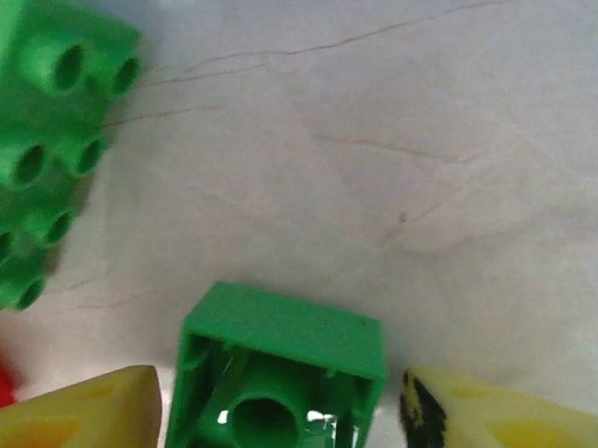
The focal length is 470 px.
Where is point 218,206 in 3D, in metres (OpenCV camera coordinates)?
(-0.016, -0.004, 0.091)

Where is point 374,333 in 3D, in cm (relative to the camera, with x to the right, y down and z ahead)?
(1.3, 2.0, 8.5)

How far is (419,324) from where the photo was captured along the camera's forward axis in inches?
3.61

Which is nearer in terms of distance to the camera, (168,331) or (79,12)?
(79,12)

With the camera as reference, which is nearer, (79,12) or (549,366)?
(79,12)

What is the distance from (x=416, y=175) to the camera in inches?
3.36

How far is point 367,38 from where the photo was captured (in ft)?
0.266

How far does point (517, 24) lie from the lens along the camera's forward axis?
0.078 m

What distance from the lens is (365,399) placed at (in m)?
0.074

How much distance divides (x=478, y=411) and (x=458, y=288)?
0.077 feet

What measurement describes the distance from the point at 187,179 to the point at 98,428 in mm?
46

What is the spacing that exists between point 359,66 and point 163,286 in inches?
2.28

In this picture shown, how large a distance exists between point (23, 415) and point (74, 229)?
3.9cm

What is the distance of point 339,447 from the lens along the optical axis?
0.081m

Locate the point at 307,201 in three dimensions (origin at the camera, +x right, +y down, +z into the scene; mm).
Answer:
(2, -4, 89)

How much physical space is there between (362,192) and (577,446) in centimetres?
4.9

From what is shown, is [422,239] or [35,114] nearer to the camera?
[35,114]

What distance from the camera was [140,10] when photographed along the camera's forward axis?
0.084 meters

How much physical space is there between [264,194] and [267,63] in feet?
0.078

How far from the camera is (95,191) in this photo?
0.094 m

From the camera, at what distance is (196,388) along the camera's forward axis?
78 millimetres
